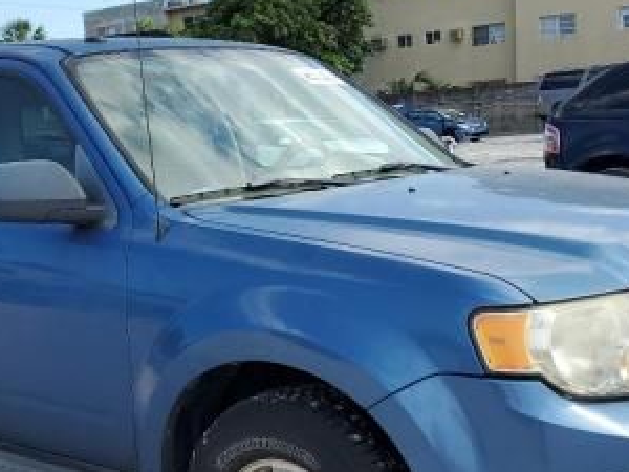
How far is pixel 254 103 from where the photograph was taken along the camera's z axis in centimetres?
375

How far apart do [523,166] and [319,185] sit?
1.06 meters

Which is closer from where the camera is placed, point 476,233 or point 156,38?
point 476,233

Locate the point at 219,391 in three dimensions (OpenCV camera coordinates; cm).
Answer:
(-27, 45, 305)

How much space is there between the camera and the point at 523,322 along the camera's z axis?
8.04ft

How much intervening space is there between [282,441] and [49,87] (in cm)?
149

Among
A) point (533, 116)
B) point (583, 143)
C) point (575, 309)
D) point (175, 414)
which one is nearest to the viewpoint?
point (575, 309)

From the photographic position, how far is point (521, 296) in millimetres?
2468

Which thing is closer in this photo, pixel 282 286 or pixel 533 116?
pixel 282 286

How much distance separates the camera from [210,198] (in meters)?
3.23

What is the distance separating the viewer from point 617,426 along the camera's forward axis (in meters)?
2.43

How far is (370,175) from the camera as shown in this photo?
365 centimetres

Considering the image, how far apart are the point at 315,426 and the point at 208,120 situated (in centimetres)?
128

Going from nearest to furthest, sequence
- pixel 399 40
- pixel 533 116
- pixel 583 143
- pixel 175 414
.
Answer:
1. pixel 175 414
2. pixel 583 143
3. pixel 533 116
4. pixel 399 40

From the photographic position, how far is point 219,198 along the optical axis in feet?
10.6

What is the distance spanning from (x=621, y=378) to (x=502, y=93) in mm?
43730

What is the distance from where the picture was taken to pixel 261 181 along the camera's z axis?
3.40 meters

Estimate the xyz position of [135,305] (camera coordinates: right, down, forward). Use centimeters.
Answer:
(-52, 20, 307)

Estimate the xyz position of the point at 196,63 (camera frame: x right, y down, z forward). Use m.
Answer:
(-0.42, -0.61, 3.84)

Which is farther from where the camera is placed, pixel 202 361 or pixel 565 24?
pixel 565 24

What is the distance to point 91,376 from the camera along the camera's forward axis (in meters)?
3.23

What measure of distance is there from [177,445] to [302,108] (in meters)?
1.39

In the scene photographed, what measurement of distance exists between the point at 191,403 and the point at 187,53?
1.43 meters
